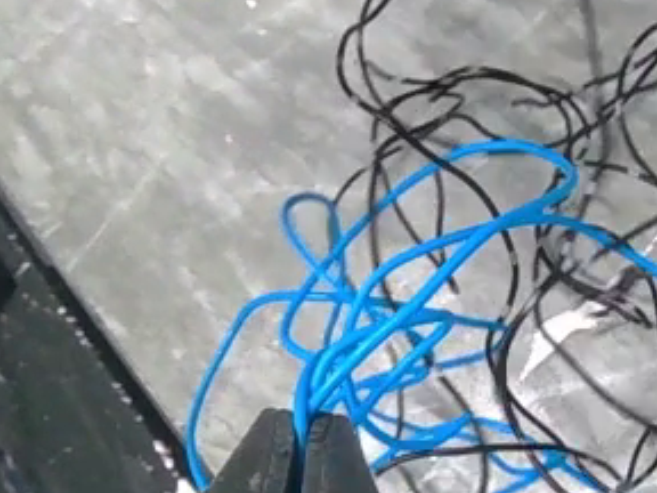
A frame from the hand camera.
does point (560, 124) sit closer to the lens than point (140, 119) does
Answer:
yes
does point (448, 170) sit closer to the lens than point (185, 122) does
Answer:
yes
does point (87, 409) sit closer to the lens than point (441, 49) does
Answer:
no
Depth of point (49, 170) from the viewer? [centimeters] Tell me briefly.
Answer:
Roughly 37.1 cm.
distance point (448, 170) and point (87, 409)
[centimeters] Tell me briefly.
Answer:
Estimated: 15.7 cm.
